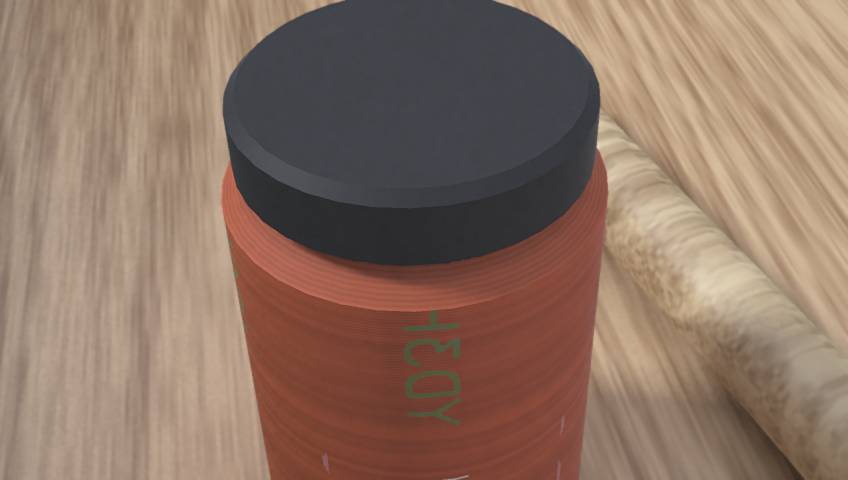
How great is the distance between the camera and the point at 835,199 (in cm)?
33.4

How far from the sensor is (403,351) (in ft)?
0.59

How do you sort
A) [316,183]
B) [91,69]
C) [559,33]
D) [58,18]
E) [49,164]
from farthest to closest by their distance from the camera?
[58,18], [91,69], [49,164], [559,33], [316,183]

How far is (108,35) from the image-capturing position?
41.3 cm

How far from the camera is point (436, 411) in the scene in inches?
7.48

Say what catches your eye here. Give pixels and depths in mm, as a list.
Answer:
- jar (417, 240): 169 mm

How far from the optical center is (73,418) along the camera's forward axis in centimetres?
27.9

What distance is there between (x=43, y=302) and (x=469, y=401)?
16.2 centimetres

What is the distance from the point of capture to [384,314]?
0.576ft

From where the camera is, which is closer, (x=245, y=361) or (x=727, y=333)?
(x=727, y=333)

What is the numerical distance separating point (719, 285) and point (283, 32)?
0.421ft

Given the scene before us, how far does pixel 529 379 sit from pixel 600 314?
0.11m

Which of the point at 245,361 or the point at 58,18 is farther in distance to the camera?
the point at 58,18

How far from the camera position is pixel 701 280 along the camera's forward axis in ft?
0.91

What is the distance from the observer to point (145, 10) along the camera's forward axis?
0.43 metres

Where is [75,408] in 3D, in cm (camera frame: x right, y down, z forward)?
(-8.4, 4.1, 28.1)

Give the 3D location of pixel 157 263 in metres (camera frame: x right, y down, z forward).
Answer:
(-0.074, 0.006, 0.320)

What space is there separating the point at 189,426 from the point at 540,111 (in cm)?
13.8
